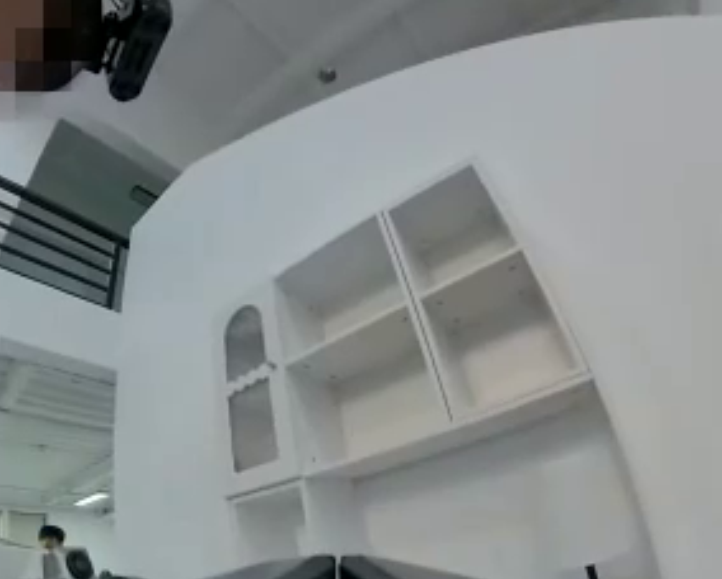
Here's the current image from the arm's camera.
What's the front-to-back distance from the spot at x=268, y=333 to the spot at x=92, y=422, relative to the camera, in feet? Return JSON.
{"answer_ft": 4.7}
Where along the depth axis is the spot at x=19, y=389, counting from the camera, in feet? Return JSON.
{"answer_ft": 6.6}
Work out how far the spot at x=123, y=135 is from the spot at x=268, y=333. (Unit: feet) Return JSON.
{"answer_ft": 11.3}
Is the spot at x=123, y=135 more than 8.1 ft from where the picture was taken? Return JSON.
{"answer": true}
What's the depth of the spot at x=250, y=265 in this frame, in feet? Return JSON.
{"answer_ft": 5.6}
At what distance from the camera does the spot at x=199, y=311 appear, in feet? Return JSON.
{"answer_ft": 5.9}
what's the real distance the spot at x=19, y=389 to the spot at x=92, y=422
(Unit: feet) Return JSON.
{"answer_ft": 2.2}
